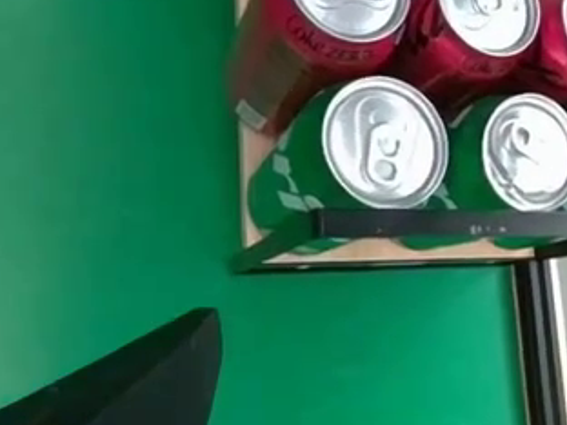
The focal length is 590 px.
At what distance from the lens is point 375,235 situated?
21.1cm

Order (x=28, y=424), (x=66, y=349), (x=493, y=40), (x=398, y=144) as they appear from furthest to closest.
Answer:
(x=66, y=349) → (x=493, y=40) → (x=398, y=144) → (x=28, y=424)

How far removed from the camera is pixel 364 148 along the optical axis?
0.229 metres

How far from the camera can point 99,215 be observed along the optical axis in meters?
0.362

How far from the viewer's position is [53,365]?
0.342 metres

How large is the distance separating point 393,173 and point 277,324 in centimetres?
17.6

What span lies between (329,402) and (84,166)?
206mm

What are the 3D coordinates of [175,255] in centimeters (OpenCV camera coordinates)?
(-6.3, 2.6, 36.9)

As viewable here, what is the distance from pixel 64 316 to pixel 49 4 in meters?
0.183

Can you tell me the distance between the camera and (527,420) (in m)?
0.409

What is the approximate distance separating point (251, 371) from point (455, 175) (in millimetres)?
187

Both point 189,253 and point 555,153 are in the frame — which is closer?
point 555,153

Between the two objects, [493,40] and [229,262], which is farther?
[229,262]

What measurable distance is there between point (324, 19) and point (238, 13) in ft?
0.470

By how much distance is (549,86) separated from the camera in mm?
280

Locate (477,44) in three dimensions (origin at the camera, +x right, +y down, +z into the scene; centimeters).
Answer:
(8.5, -7.4, 25.2)

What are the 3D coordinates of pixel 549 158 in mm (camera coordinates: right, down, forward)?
(117, -24, 249)

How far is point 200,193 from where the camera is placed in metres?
0.379

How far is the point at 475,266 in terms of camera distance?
419 mm

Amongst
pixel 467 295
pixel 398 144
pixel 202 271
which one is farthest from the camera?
pixel 467 295

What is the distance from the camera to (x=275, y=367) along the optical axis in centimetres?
37.2

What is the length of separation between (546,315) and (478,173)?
22.2cm

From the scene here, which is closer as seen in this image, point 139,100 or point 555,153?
point 555,153
